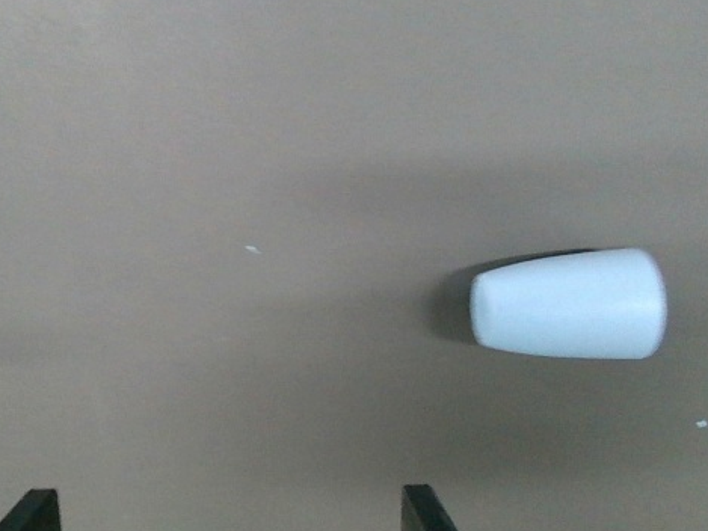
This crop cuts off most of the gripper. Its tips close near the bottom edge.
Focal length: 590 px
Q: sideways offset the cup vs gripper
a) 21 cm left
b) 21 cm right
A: b)
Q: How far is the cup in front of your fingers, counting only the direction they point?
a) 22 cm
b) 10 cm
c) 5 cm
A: a)
